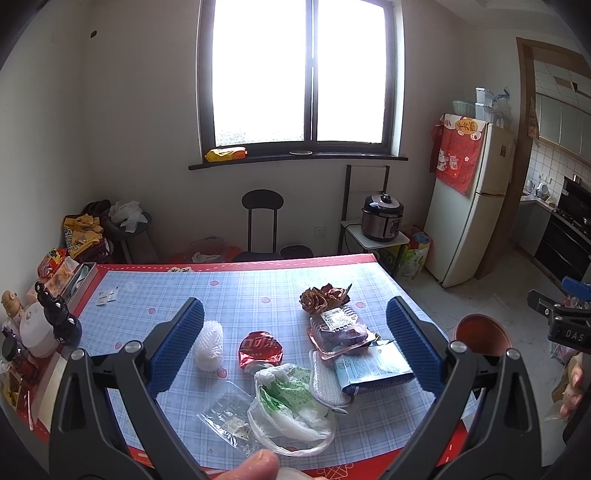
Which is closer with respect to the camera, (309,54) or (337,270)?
(337,270)

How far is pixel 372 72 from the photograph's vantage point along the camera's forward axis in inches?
53.44

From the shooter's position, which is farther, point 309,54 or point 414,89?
point 414,89

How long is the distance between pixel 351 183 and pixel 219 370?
149.6cm

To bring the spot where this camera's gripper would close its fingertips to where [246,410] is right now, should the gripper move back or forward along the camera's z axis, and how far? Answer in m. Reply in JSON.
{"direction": "forward", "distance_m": 0.227}

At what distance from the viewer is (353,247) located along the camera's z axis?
1.642 metres

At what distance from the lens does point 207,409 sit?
13.71 inches

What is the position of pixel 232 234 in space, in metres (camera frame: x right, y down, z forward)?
(-0.447, -0.019, 1.579)

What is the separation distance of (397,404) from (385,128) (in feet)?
6.079

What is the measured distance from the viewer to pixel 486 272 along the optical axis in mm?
1694

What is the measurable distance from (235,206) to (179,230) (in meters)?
0.442

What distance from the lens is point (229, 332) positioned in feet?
1.757

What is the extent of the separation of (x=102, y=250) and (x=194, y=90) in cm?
103.3

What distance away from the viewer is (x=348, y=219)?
5.807 feet

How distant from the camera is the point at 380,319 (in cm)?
57.0

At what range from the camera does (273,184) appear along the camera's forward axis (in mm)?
1478

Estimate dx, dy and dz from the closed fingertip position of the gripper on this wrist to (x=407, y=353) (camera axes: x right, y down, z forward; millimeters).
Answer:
(52, 19, -45)

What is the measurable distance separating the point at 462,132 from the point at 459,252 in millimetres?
922

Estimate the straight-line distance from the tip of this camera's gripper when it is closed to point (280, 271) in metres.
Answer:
0.631

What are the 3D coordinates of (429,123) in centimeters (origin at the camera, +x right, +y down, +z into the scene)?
(110.9, -94.0, 147.6)

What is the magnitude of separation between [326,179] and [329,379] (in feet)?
4.486

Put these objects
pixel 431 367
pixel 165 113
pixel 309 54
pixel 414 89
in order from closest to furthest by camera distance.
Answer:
pixel 431 367, pixel 165 113, pixel 309 54, pixel 414 89

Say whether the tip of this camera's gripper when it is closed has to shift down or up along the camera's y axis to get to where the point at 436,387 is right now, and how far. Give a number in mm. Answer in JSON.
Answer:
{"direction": "down", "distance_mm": 21}

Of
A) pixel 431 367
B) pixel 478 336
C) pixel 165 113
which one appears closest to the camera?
pixel 431 367

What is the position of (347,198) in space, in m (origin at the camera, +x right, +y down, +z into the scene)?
(0.384, -0.292, 1.666)

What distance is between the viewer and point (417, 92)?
4.374 ft

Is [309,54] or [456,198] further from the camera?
[456,198]
